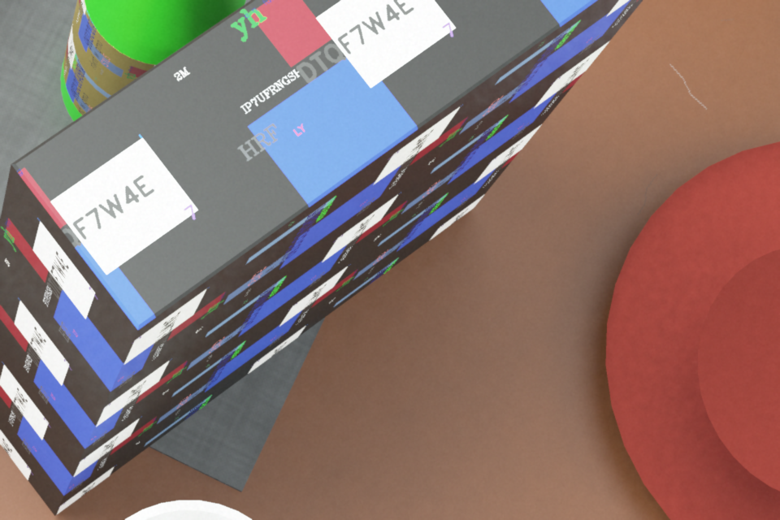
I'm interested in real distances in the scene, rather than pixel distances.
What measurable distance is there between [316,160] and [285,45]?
0.031 meters

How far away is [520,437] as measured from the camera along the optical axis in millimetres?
979

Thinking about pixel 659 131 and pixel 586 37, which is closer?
pixel 586 37

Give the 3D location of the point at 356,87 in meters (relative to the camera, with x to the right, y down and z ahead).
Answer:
(-0.009, -0.044, 0.691)

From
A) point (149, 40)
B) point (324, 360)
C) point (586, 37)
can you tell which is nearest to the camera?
point (586, 37)

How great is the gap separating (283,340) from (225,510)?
0.116 m

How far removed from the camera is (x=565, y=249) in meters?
1.000

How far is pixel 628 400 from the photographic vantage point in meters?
0.975

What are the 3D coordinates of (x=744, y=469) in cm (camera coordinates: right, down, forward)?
(13.0, 7.6, 98.7)

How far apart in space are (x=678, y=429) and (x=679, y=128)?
0.119 meters

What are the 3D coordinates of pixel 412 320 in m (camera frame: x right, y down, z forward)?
(0.008, 0.022, 0.982)

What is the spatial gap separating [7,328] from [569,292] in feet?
0.869

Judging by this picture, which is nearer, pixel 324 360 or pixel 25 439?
pixel 25 439

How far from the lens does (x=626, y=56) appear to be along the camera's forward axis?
3.361ft

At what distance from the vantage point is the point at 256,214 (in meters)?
0.678

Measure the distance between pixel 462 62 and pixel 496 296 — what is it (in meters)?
0.299

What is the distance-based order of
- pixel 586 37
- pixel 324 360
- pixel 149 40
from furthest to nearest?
1. pixel 324 360
2. pixel 149 40
3. pixel 586 37

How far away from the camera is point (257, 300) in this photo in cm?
78.3

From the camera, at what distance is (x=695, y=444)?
981 mm

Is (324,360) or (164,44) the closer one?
(164,44)

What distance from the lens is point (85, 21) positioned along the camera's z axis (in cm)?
88.9

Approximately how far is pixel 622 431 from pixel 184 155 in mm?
335

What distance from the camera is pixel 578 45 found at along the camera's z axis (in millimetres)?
770
